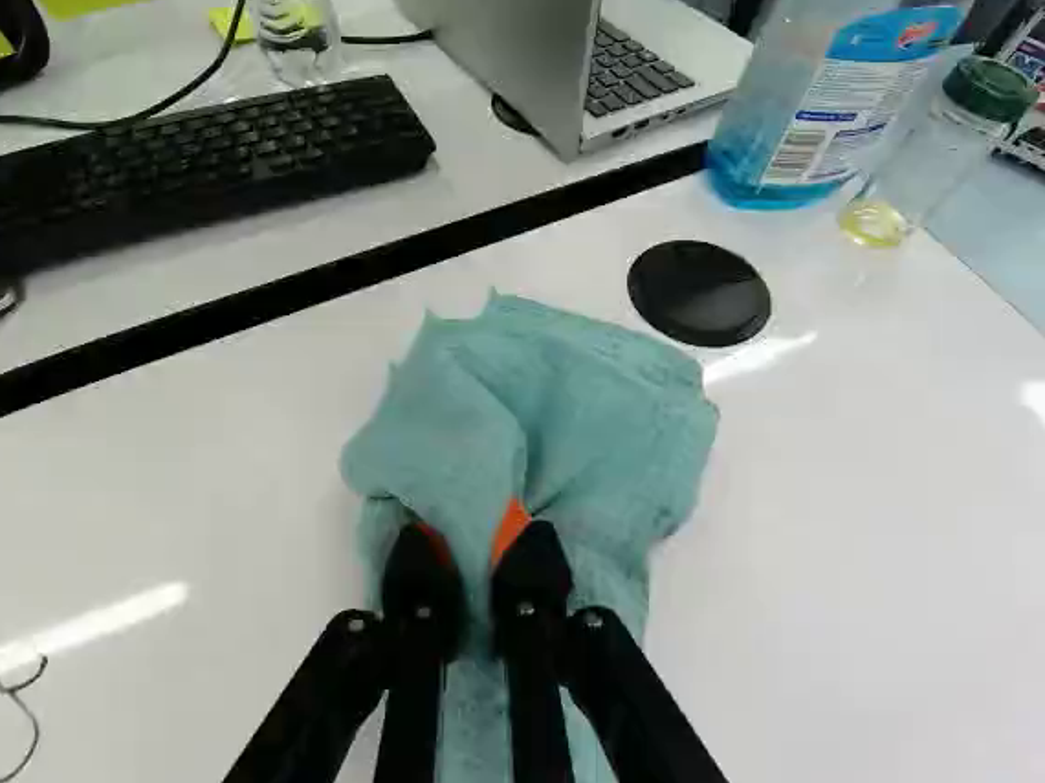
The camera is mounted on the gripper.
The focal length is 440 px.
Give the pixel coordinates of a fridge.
The camera can't see the fridge from here.
round black cap visible? (Y/N)
Y
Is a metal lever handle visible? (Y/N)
N
Point to a keyboard, then give the depth in cm.
[147, 189], 28.1 cm
